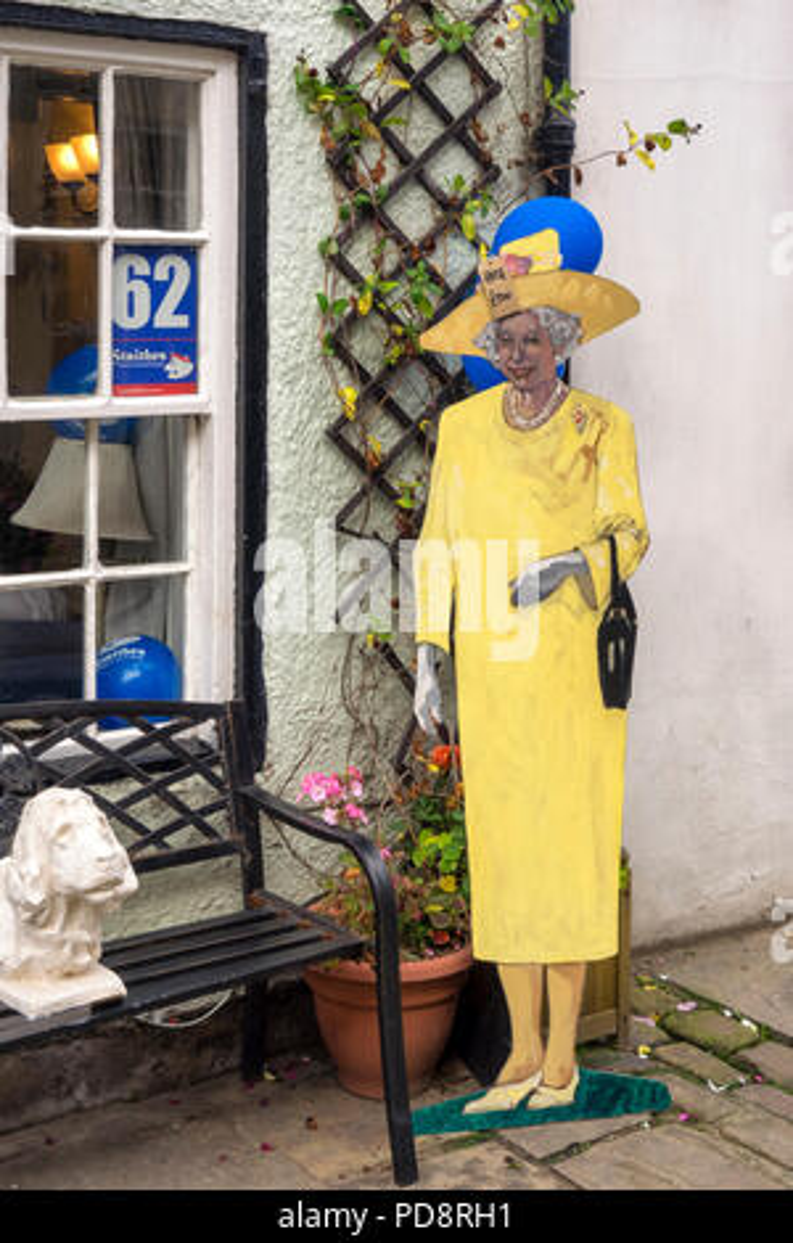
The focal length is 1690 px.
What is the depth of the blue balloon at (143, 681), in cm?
460.9
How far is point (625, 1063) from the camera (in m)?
4.961
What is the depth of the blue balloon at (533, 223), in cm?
446.5
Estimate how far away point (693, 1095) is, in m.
4.758
